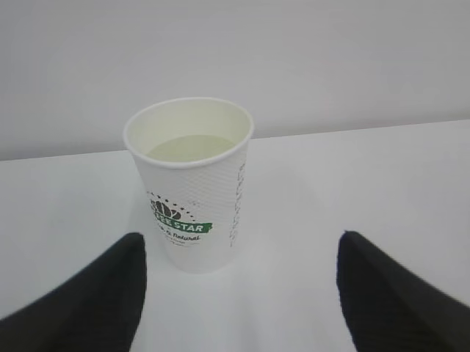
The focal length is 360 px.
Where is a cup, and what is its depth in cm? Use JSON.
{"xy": [192, 191], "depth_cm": 21.5}
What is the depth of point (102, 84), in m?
0.381
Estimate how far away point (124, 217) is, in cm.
33.2
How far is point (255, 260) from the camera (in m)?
0.287
